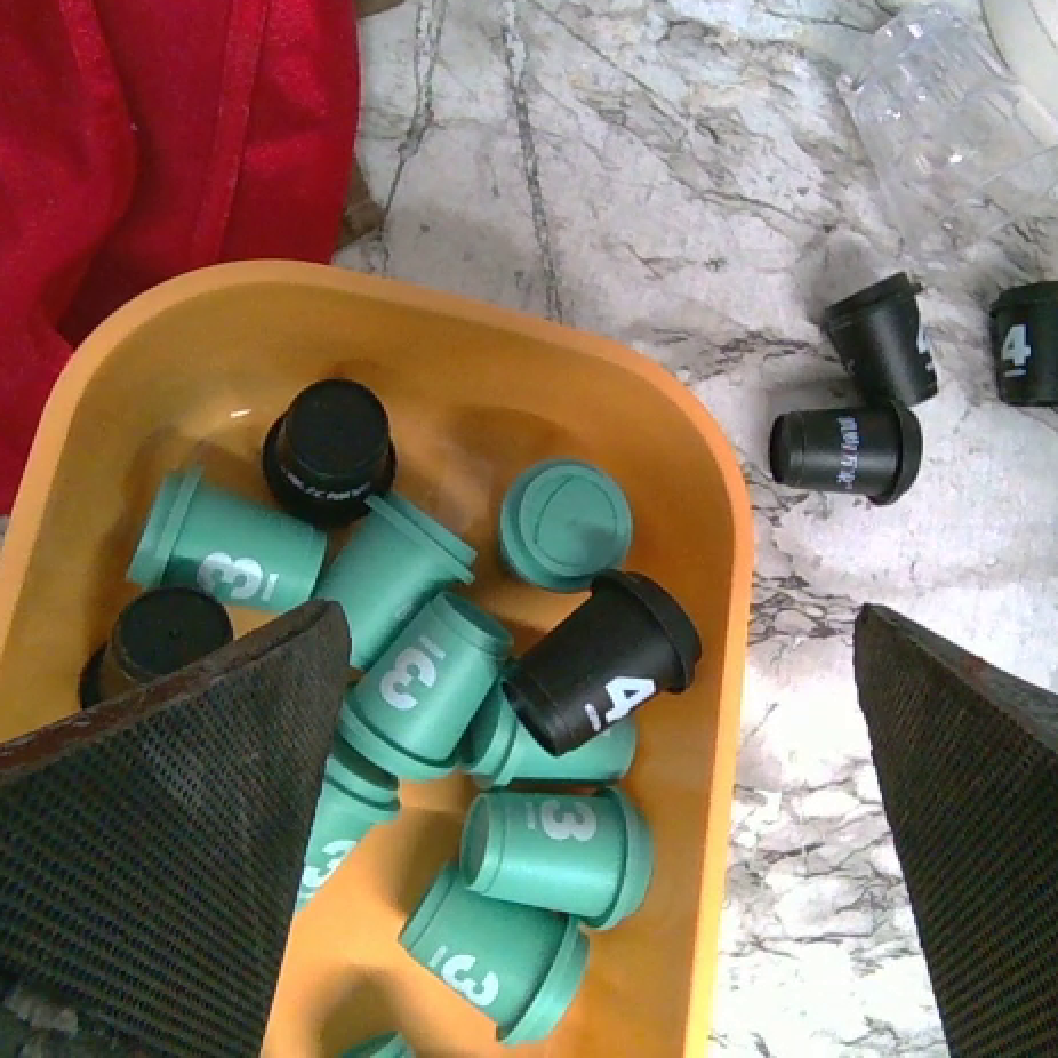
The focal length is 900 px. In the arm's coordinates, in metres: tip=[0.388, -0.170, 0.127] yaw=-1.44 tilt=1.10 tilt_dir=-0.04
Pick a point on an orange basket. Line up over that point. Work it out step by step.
Orange basket: at (183, 378)
Where the gripper would land: (479, 644)
Gap right in the image ~ -0.075 m
Gap up in the image ~ 0.065 m
Image right, in the arm's axes = (cos(yaw), sin(yaw)) = (cos(-1.44), sin(-1.44)) = (0.130, -0.991)
Image up, in the arm's axes = (-sin(yaw), cos(yaw)) = (0.991, 0.130)
Move = gap right * image right + gap up * image up = -0.075 * (0.130, -0.991) + 0.065 * (0.991, 0.130) = (0.055, 0.083) m
Target = tip + move = (0.388, -0.170) + (0.055, 0.083) = (0.443, -0.087) m
Distance to move = sqrt(0.055**2 + 0.083**2) = 0.100 m
Lined up already (within 0.02 m)? 0.100 >= 0.02, so no
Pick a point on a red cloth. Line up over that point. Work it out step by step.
Red cloth: at (101, 126)
Where the gripper would land: (479, 644)
Gap right in the image ~ -0.102 m
Gap up in the image ~ 0.135 m
Image right, in the arm's axes = (cos(yaw), sin(yaw)) = (cos(-1.44), sin(-1.44)) = (0.130, -0.991)
Image up, in the arm's axes = (-sin(yaw), cos(yaw)) = (0.991, 0.130)
Move = gap right * image right + gap up * image up = -0.102 * (0.130, -0.991) + 0.135 * (0.991, 0.130) = (0.121, 0.119) m
Target = tip + move = (0.388, -0.170) + (0.121, 0.119) = (0.509, -0.051) m
Distance to move = sqrt(0.121**2 + 0.119**2) = 0.170 m
Lined up already (within 0.02 m)? 0.170 >= 0.02, so no
